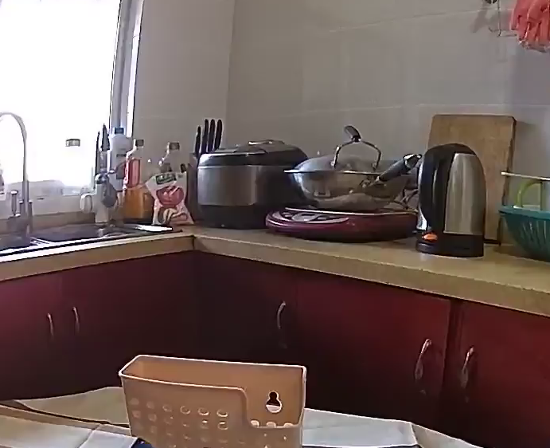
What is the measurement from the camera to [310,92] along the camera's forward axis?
1.73 meters

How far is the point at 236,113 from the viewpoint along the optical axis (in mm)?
2006

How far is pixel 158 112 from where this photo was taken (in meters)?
1.82

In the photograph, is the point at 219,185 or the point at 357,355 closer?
the point at 357,355

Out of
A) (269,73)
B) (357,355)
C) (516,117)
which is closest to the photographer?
(357,355)

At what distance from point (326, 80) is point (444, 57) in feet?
1.48

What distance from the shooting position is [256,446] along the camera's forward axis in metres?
0.44

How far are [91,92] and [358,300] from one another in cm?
135.3

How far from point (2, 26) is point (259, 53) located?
39.83 inches

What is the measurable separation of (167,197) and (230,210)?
25.8cm

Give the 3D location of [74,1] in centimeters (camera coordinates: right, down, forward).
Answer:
(-78.5, -86.9, 162.1)

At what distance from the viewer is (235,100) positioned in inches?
79.10

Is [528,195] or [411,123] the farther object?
[411,123]

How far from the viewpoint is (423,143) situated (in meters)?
1.41

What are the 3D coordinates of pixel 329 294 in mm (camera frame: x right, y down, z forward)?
(108, 138, 950)

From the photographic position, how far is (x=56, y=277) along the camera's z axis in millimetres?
983

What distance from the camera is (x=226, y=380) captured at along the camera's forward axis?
0.49 metres
